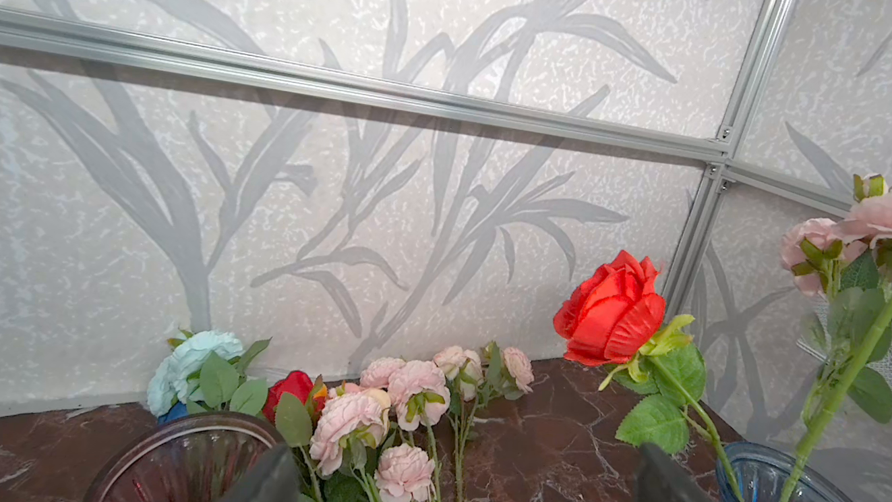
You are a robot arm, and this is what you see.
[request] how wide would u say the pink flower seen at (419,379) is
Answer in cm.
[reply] approximately 7.0 cm
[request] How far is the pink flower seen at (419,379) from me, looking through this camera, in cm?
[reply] approximately 55.7 cm
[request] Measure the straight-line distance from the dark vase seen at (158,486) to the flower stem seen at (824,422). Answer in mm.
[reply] approximately 451 mm
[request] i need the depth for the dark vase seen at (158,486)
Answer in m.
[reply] approximately 0.265 m
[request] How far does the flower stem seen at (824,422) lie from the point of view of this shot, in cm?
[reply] approximately 33.6 cm
